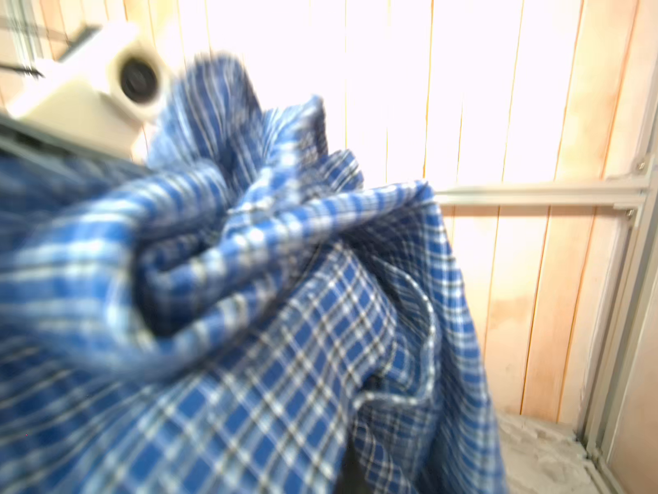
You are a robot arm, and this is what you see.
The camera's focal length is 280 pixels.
[request] I need the actual distance from point [520, 298] to point [638, 67], not the on-screen one. Use inches. Number only.
[reply] 13.1
[request] I need the actual distance from point [575, 71] to point [343, 440], not the on-screen one. Use inches. Number only.
[reply] 22.1
[request] I need the actual distance from point [314, 385] to point [631, 249], not the on-screen one. Use inches. Number only.
[reply] 22.0
